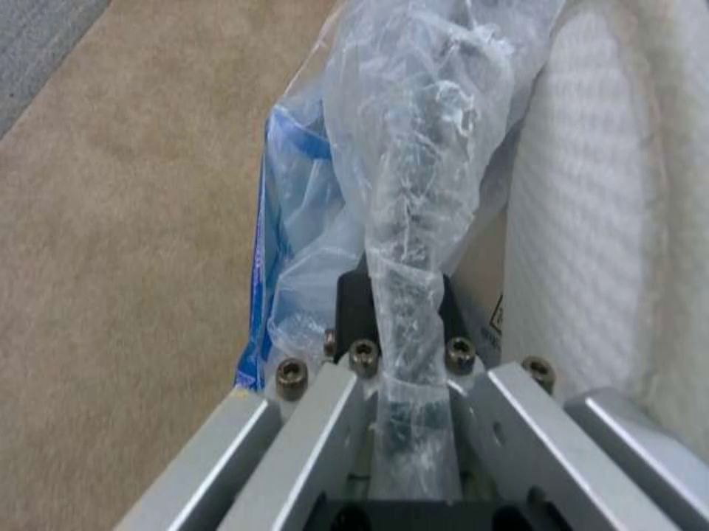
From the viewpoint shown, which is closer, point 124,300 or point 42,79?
point 124,300

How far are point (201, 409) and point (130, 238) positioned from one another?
20.5 cm

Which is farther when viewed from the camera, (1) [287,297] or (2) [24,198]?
(2) [24,198]

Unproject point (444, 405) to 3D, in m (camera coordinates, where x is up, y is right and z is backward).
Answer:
(-0.027, 0.024, -0.093)

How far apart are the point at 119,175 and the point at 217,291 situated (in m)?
0.216

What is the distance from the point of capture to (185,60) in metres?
0.648

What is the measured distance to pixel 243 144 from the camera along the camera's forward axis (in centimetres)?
57.7

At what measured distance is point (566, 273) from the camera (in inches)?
5.07

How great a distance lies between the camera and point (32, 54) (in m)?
0.613

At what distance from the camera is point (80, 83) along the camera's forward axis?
59.3 cm

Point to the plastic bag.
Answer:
[414,184]

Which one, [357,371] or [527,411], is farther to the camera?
[357,371]

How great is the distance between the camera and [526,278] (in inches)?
6.25

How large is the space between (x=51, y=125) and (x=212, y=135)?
23.7cm

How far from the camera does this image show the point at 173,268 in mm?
447

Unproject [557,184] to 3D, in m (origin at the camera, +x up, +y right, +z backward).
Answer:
(0.024, 0.078, -0.135)

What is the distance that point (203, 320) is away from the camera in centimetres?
42.3

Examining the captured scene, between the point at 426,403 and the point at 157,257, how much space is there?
44.8cm
